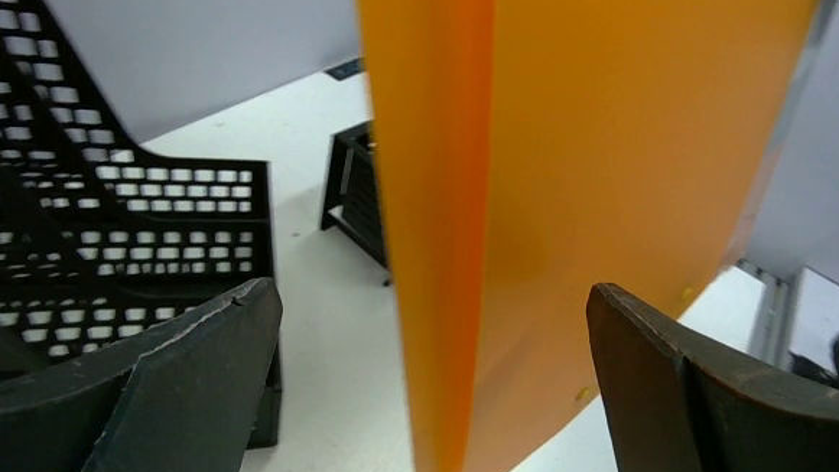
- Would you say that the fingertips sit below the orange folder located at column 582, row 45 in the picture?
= yes
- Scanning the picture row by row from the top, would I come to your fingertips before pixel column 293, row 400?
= yes
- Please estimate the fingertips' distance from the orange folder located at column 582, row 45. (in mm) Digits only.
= 72
